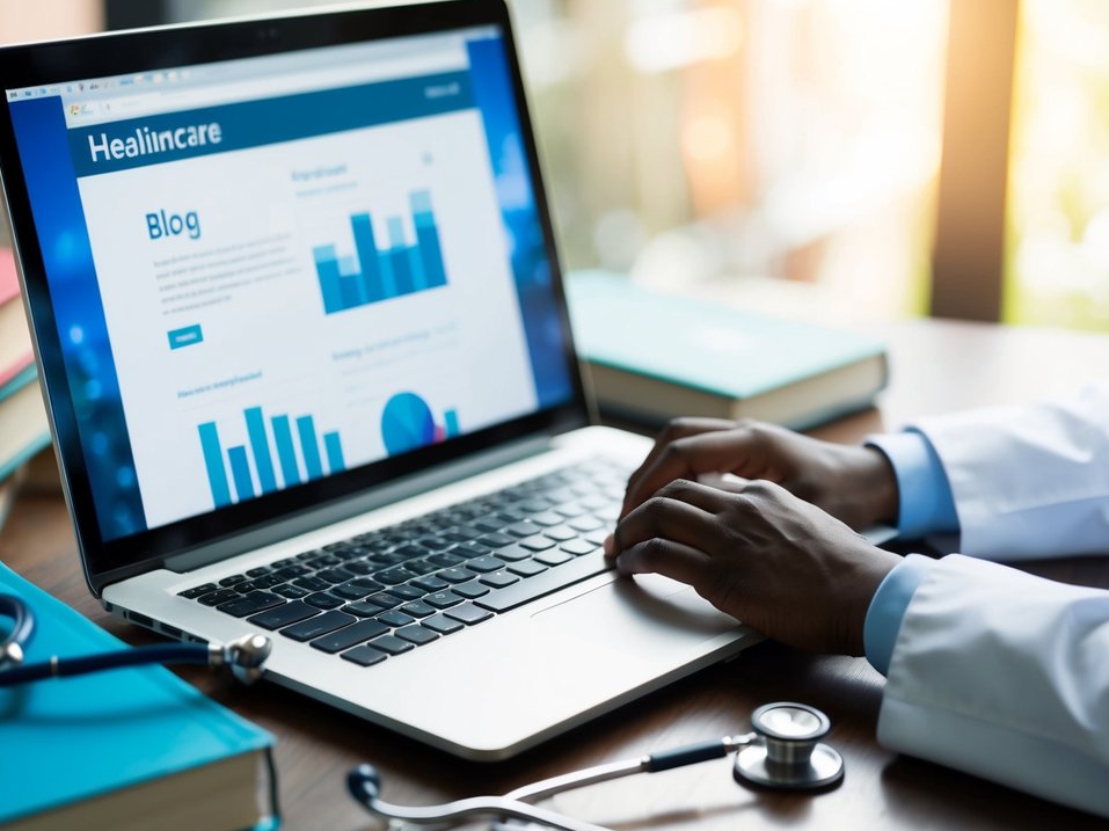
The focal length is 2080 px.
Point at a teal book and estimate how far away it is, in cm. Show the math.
Location: (714, 359)
Edges: (573, 330), (882, 387)
Span in pixels = sqrt((882 - 573)**2 + (387 - 330)**2) = 314 px
True span ~ 19.8 cm
Depth = focal length * true span / span in pixels = 2080 * 19.8 / 314 = 131.2 cm
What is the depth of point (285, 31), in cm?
107.5
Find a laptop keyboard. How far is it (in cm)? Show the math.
Location: (433, 569)
Edges: (181, 595), (619, 507)
Span in pixels = sqrt((619 - 181)**2 + (595 - 507)**2) = 447 px
True span ~ 21.8 cm
Depth = focal length * true span / span in pixels = 2080 * 21.8 / 447 = 101.4 cm
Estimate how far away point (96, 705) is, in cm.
84.4
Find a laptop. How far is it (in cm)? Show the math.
Location: (332, 367)
Edges: (129, 36), (556, 733)
Span in pixels = sqrt((556 - 129)**2 + (733 - 36)**2) = 817 px
True span ~ 40.8 cm
Depth = focal length * true span / span in pixels = 2080 * 40.8 / 817 = 103.9 cm
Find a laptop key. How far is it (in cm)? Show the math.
Location: (544, 584)
Edges: (482, 606), (604, 560)
Span in pixels = sqrt((604 - 482)**2 + (606 - 560)**2) = 130 px
True span ~ 6.3 cm
Depth = focal length * true span / span in pixels = 2080 * 6.3 / 130 = 100.8 cm
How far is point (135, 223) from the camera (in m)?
1.006
